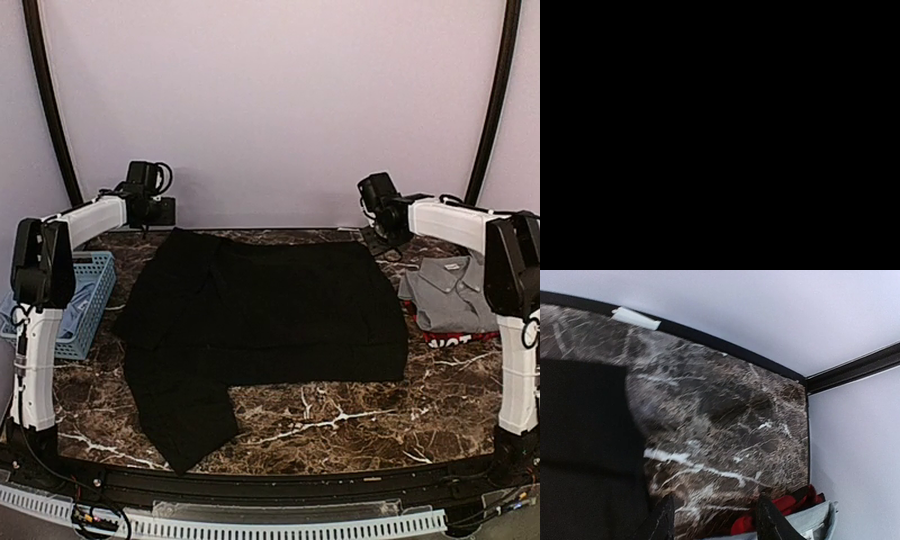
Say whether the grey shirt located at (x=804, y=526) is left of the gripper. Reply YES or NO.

NO

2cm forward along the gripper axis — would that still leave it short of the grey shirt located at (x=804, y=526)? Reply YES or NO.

YES

